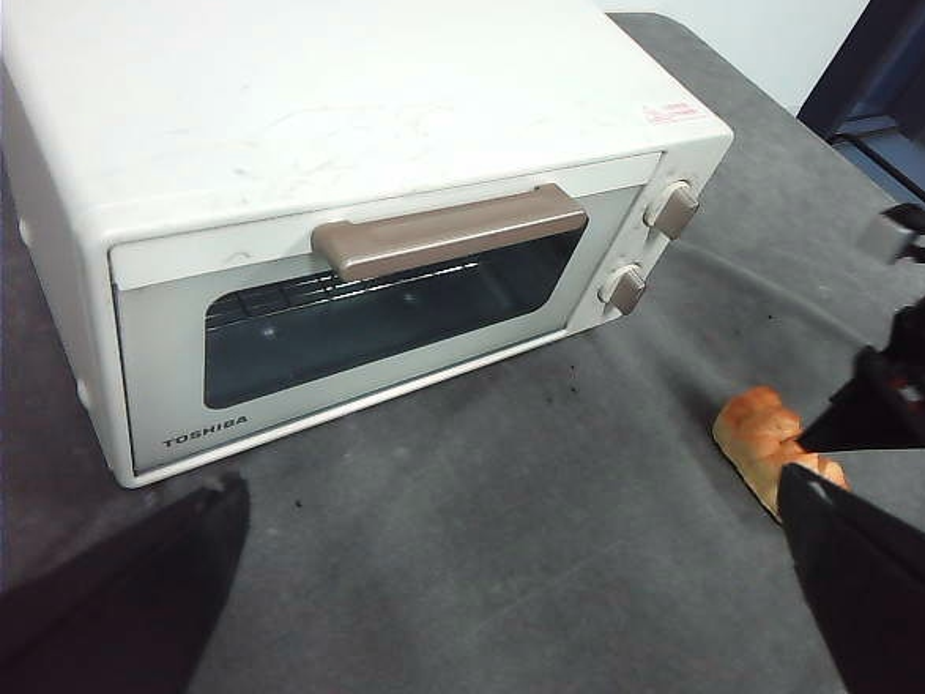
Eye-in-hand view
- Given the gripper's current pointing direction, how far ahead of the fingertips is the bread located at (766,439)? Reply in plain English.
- That'd be 330 mm.
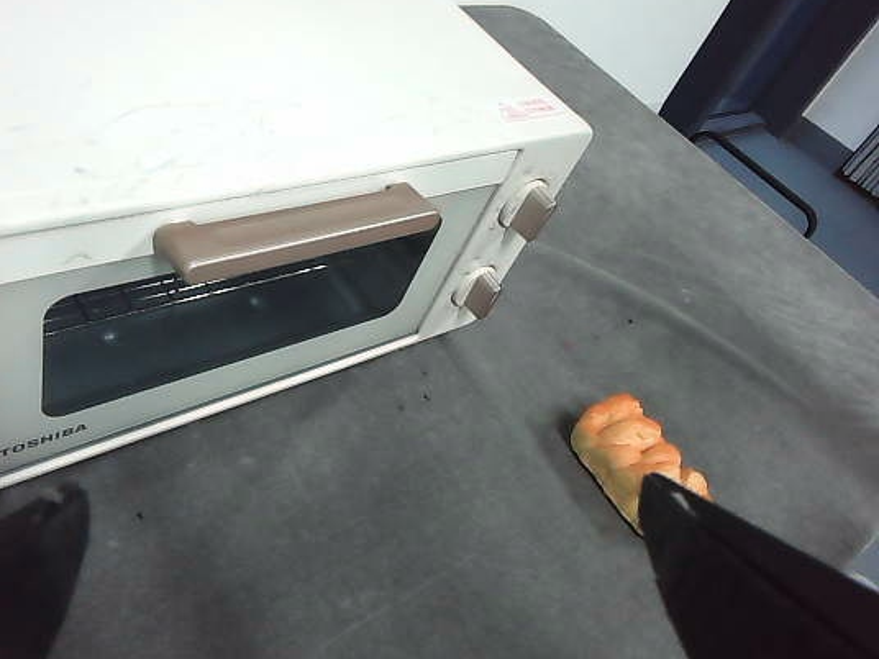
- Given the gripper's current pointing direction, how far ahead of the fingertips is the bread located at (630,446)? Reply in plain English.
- That'd be 336 mm.
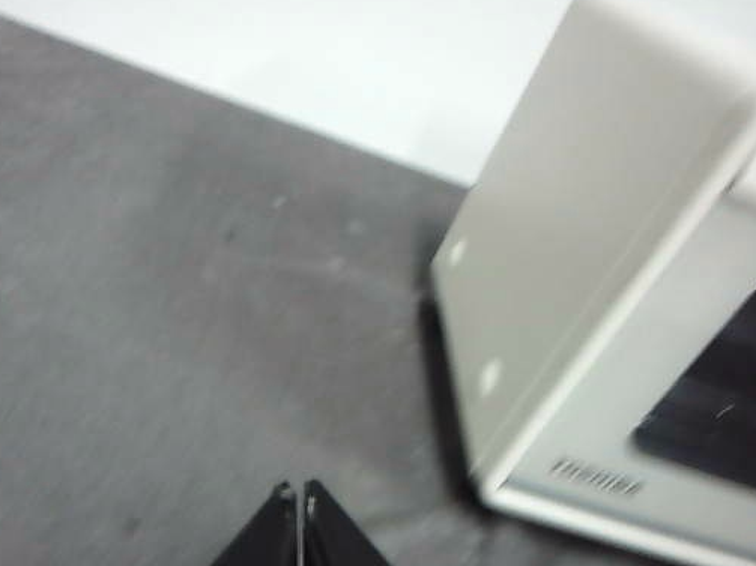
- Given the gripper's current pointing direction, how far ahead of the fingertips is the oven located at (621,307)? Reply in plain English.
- That'd be 122 mm.
